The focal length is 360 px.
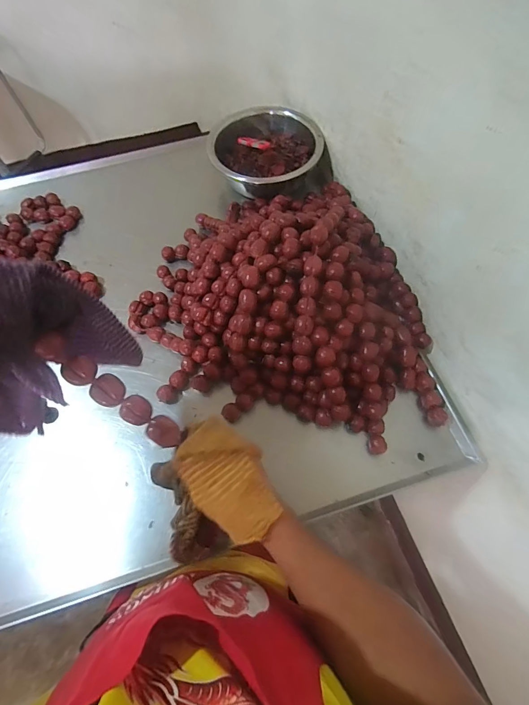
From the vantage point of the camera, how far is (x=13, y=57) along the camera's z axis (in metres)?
1.799

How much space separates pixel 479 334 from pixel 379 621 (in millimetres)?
468

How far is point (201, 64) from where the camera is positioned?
6.424 ft

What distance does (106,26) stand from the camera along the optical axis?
6.188 feet

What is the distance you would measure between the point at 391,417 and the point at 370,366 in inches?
5.34

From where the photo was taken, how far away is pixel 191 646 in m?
0.314

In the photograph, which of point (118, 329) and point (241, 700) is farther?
point (118, 329)

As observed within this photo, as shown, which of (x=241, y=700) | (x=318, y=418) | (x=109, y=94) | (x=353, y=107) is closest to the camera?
(x=241, y=700)

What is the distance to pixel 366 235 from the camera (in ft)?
2.586

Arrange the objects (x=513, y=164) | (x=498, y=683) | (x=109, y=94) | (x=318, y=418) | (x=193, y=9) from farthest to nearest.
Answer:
(x=109, y=94), (x=193, y=9), (x=498, y=683), (x=318, y=418), (x=513, y=164)

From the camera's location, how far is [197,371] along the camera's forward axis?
76.4 cm

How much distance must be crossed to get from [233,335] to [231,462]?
1.052ft

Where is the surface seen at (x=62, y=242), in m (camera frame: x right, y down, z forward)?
(-0.530, -0.289, 0.942)

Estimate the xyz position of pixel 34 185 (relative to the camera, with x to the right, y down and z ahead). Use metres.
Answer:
(-0.672, -0.488, 1.045)

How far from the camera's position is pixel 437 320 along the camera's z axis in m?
0.712

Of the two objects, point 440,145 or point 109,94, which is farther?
point 109,94

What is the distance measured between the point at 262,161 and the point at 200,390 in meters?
0.607

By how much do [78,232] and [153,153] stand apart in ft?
1.168

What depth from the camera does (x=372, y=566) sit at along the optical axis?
4.565ft

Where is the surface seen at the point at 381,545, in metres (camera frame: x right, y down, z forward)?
(0.454, 0.747, 1.388)

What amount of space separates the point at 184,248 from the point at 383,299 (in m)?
0.487

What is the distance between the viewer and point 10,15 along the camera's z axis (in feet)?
5.752

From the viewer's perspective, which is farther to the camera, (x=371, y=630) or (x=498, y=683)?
(x=498, y=683)
